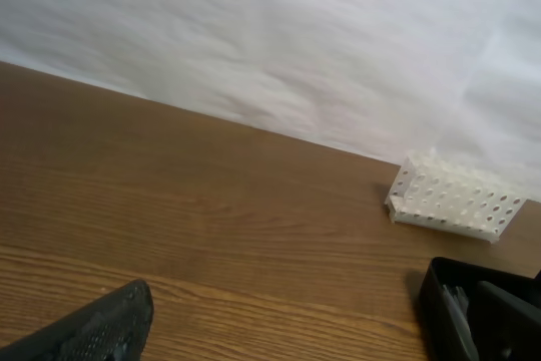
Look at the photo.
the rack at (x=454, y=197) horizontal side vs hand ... Right
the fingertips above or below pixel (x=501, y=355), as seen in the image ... Above
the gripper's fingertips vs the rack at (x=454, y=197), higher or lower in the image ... Lower
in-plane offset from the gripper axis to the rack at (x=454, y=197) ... Right 0.191 metres; down 0.157 metres
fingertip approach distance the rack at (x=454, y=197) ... 0.353 metres
